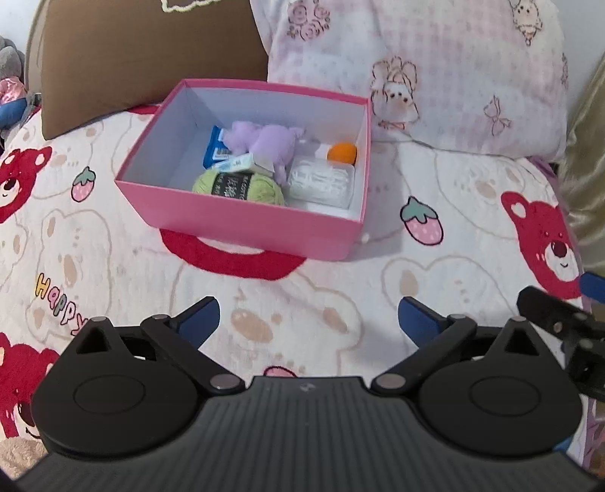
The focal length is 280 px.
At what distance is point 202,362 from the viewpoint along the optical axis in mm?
69

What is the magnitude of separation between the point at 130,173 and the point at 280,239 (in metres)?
0.20

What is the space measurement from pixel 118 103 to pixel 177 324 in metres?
0.57

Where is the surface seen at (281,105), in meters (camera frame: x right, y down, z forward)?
(-0.034, -0.189, 0.386)

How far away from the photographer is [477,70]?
363 millimetres

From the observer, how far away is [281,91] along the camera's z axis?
0.36m

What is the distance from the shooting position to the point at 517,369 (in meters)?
0.05

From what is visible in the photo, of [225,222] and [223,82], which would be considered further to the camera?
[223,82]

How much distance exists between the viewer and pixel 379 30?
13.74 inches

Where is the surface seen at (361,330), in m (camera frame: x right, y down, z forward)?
(0.066, 0.113, 0.310)

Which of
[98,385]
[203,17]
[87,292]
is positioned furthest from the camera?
[203,17]

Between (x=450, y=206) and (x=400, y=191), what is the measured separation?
0.09 meters

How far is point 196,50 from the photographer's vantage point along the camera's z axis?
40.3 centimetres

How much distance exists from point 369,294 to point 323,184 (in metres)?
0.16

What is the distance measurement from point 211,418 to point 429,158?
0.49 metres

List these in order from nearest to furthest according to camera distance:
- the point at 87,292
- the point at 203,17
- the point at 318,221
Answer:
the point at 318,221, the point at 87,292, the point at 203,17

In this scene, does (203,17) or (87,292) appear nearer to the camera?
(87,292)

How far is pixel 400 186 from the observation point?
41.4 cm

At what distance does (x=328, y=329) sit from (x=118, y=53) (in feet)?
1.99

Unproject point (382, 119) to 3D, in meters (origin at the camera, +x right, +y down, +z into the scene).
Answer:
(0.127, -0.187, 0.424)

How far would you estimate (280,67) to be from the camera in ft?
1.30

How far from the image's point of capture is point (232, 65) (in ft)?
1.43

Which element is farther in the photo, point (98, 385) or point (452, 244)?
point (452, 244)
